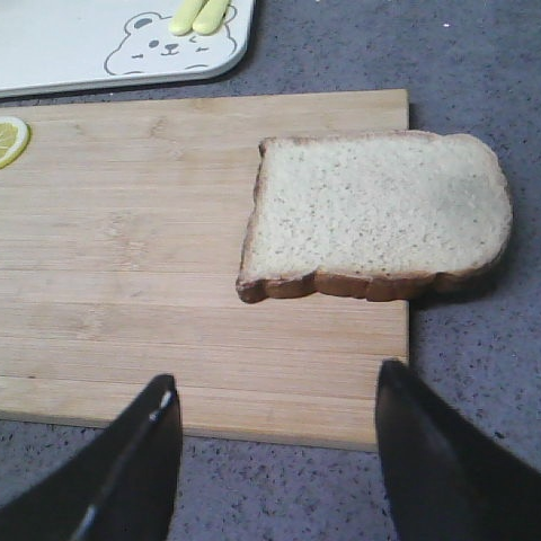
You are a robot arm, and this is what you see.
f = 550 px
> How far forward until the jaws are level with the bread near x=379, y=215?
7.2 inches or so.
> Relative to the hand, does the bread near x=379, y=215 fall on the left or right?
Right, I think.
